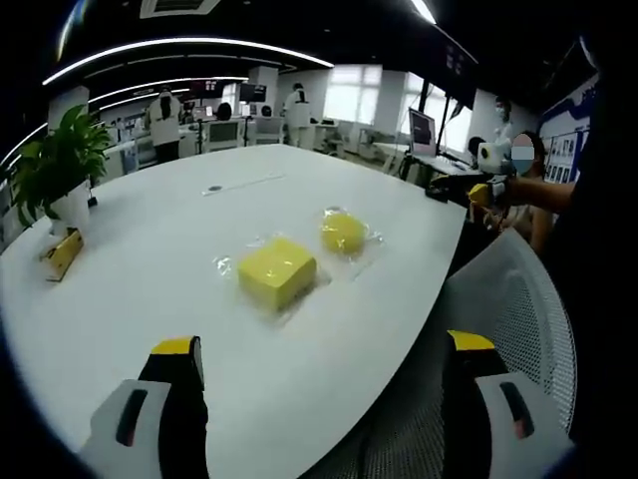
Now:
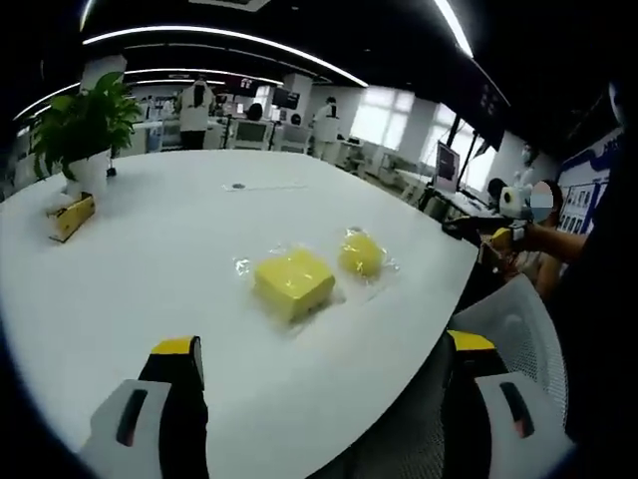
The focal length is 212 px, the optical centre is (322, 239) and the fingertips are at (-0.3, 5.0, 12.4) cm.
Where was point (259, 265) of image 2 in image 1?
[240, 261]
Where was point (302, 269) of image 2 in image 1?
[281, 257]
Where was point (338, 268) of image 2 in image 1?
[320, 250]
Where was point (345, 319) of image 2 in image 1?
[333, 300]
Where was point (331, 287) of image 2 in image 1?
[314, 270]
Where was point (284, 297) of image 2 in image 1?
[266, 288]
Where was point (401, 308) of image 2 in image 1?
[390, 280]
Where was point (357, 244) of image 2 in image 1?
[335, 224]
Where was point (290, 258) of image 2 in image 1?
[269, 249]
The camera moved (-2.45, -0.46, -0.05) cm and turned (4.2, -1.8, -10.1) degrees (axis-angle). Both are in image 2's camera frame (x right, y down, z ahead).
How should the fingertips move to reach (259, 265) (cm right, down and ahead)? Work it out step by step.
Same point in image 1: (240, 261)
Lens distortion: too large to triangulate
Depth by eye ≈ 25.9 cm
Right of the camera ≈ -8.0 cm
Down from the camera ≈ 3.2 cm
From the fingertips = (right, down, depth) - fingertips = (-8.0, 3.2, 25.9) - (-0.3, 5.0, 12.4) = (-7.7, -1.8, 13.5) cm
Is that point where the fingertips would close? no
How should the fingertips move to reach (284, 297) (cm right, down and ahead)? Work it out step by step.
Same point in image 1: (266, 288)
Lens distortion: too large to triangulate
Depth by eye ≈ 23.0 cm
Right of the camera ≈ -4.3 cm
Down from the camera ≈ 6.6 cm
From the fingertips = (right, down, depth) - fingertips = (-4.3, 6.6, 23.0) - (-0.3, 5.0, 12.4) = (-4.0, 1.6, 10.6) cm
Is that point where the fingertips would close? no
